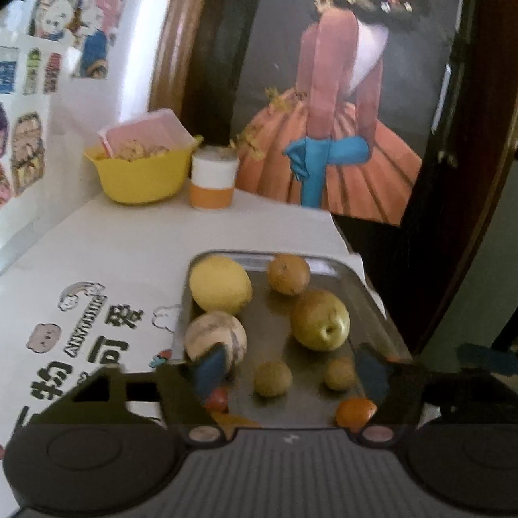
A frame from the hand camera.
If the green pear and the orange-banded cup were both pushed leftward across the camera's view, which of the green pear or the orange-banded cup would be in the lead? the orange-banded cup
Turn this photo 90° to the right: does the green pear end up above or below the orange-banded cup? below
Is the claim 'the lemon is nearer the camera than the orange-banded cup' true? yes
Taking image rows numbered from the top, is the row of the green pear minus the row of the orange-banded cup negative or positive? positive
